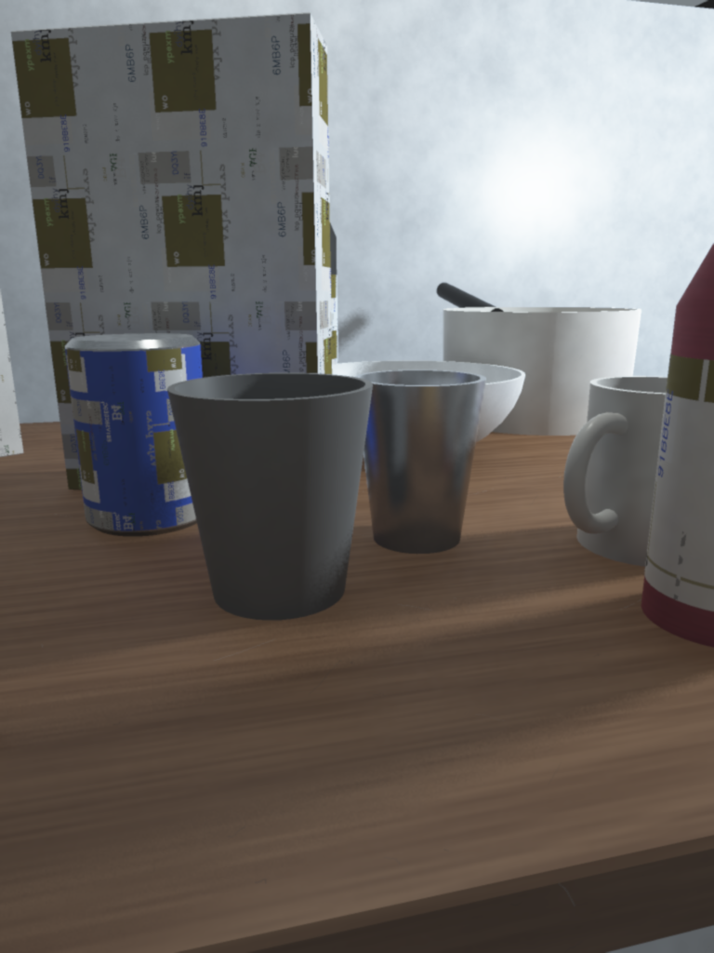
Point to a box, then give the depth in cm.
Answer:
(181, 189), 41.0 cm

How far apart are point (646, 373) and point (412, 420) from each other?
0.99 metres

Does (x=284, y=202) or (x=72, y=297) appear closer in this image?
(x=284, y=202)

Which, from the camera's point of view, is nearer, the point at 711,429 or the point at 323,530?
the point at 711,429

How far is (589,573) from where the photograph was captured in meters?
0.33

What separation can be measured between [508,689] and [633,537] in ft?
0.46

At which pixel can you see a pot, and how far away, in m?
(542, 355), 0.622 m

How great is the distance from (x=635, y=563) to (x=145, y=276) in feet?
1.10

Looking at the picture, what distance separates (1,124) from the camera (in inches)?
33.99

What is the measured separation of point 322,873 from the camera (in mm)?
161

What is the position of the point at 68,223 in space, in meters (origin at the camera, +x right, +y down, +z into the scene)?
(-0.183, -0.160, 0.425)

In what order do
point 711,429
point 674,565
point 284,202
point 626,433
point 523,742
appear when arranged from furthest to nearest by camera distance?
point 284,202, point 626,433, point 674,565, point 711,429, point 523,742

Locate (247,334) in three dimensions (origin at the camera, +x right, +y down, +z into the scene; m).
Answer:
(-0.070, -0.091, 0.429)

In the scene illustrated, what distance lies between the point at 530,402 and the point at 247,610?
0.43 m

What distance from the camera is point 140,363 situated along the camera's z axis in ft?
1.17

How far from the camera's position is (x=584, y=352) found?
2.039ft

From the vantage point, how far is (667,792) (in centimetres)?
18.6

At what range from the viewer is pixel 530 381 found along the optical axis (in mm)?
631

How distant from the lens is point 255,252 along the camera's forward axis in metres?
0.41
